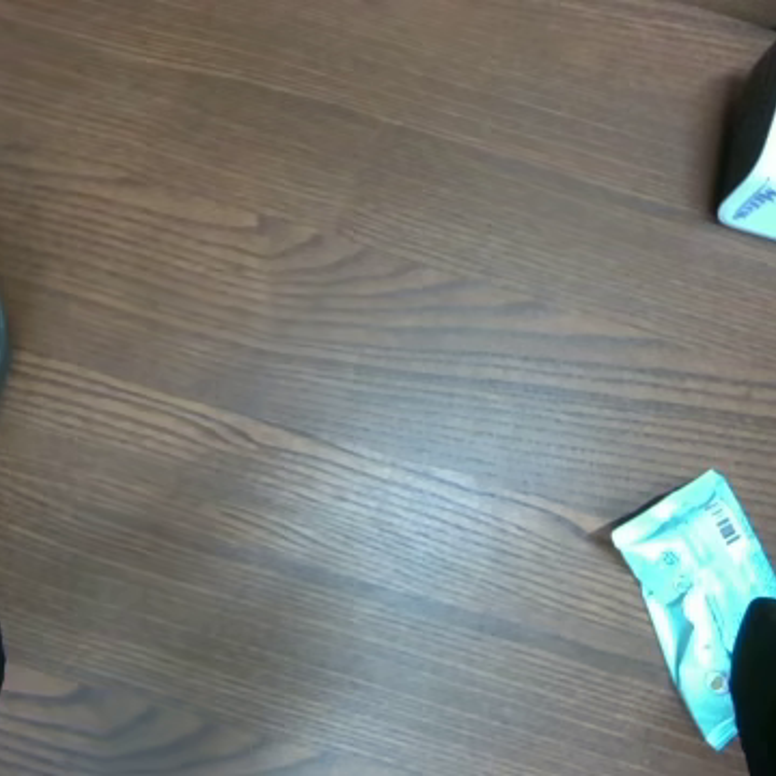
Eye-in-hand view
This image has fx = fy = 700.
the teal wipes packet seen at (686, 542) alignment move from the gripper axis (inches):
right by 7.5, then down by 7.2
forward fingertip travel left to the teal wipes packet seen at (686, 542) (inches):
10.0
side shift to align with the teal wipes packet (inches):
right by 7.5
